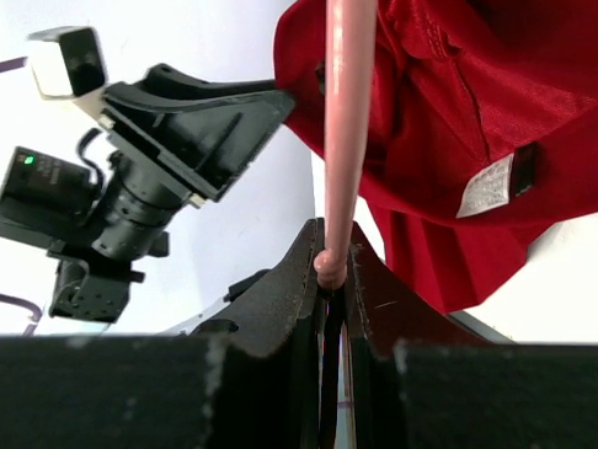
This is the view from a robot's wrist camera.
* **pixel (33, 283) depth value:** 810 mm
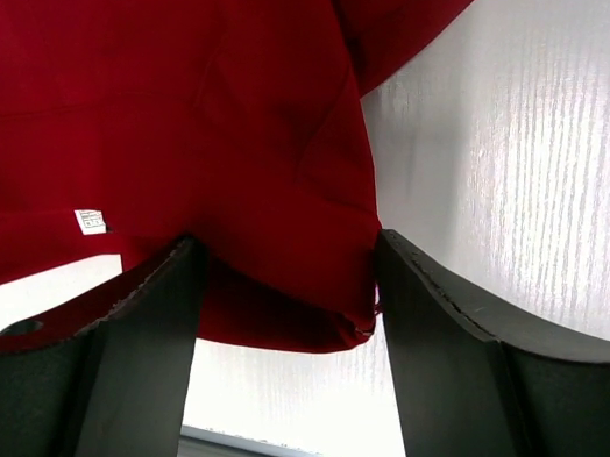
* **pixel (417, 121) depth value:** 180 mm
